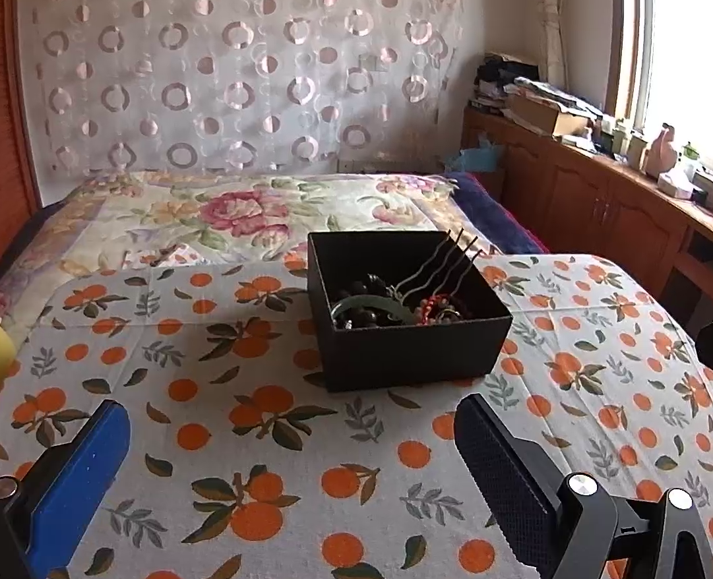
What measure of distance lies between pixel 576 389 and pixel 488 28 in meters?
2.38

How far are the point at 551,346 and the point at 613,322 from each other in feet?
0.37

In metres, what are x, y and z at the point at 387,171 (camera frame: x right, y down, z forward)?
(0.187, -0.663, 2.237)

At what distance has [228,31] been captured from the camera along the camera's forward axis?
5.352 ft

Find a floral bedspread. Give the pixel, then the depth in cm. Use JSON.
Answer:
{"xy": [241, 221], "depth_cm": 109.4}

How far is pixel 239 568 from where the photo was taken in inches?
6.38

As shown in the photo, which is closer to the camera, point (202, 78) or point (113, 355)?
point (113, 355)

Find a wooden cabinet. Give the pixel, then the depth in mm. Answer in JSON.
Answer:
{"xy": [624, 208], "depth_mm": 1273}

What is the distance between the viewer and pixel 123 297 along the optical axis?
33.2 cm

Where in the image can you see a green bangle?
(370, 308)

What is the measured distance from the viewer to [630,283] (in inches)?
17.83

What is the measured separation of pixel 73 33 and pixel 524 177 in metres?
2.36

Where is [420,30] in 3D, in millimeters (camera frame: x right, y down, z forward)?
(396, -1379, 1846)

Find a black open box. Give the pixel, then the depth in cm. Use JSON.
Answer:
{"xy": [416, 347], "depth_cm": 25.9}

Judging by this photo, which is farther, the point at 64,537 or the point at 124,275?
the point at 124,275

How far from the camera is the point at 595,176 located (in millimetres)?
1392

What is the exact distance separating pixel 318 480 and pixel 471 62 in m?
2.41

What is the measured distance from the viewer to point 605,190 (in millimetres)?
1348

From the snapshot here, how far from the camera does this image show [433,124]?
7.083ft

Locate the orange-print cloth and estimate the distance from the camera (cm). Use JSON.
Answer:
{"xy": [268, 498], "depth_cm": 19.9}

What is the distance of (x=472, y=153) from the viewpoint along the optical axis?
1.86 metres

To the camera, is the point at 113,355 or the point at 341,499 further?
the point at 113,355
